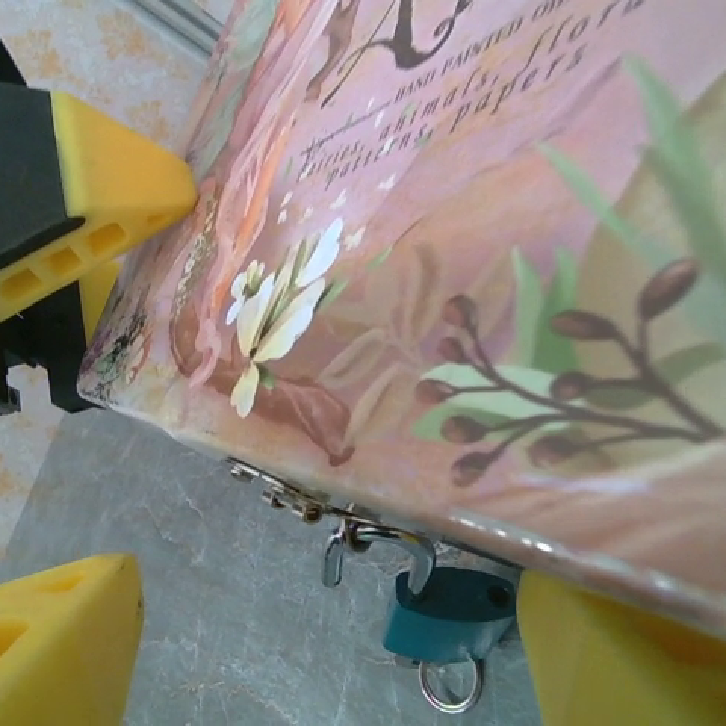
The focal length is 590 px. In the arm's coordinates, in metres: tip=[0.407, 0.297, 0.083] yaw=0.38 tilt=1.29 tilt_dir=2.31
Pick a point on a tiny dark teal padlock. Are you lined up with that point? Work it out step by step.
Tiny dark teal padlock: at (451, 623)
Spot straight below the gripper: (509, 626)
Error right in the picture ≈ -0.010 m
Error up in the picture ≈ 0.001 m
Picture right, in the arm's axes = (cos(yaw), sin(yaw)) = (cos(0.38), sin(0.38)) = (0.929, 0.371)
Picture up, in the arm's axes = (-sin(yaw), cos(yaw)) = (-0.371, 0.929)
Move = error right × picture right + error up × picture up = -0.010 × (0.929, 0.371) + 0.001 × (-0.371, 0.929) = (-0.010, -0.003) m
Target = tip + move = (0.407, 0.297) + (-0.010, -0.003) = (0.397, 0.294) m
Distance to move = √((-0.010)² + (-0.003)²) = 0.010 m
Lined up (within 0.02 m)? 0.010 < 0.02, so yes
